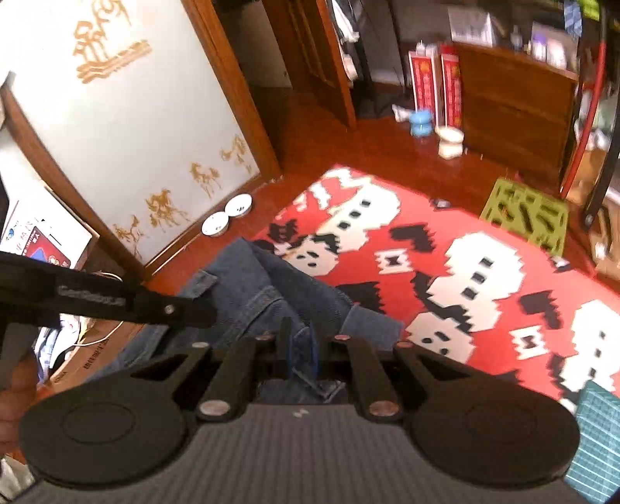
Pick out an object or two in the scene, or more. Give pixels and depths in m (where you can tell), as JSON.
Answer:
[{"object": "teal mat", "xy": [596, 426]}, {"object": "wooden cabinet", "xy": [515, 104], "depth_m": 0.697}, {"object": "blue bowl", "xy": [420, 122], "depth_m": 1.195}, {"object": "jeans", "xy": [271, 294]}]

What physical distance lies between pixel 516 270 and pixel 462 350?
81 millimetres

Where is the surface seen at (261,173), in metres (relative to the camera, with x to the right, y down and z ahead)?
(-0.183, -0.391, 1.350)

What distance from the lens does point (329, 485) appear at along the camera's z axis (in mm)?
35

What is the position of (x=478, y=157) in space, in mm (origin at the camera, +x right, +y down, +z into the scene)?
(772, -416, 1015)

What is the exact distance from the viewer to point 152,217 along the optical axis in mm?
1137

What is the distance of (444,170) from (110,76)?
1363mm

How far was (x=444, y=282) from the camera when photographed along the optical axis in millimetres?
187

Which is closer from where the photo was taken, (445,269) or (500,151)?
(445,269)

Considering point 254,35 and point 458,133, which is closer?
point 458,133

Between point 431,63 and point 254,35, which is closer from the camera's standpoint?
point 431,63

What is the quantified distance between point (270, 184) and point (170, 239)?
21.17 inches

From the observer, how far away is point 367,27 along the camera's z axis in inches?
50.46

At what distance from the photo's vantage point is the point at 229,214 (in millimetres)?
1229

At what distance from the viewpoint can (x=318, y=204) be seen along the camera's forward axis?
0.277 meters

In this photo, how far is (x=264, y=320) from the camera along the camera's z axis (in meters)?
0.193

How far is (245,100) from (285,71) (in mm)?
1279

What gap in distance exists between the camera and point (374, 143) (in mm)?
1293
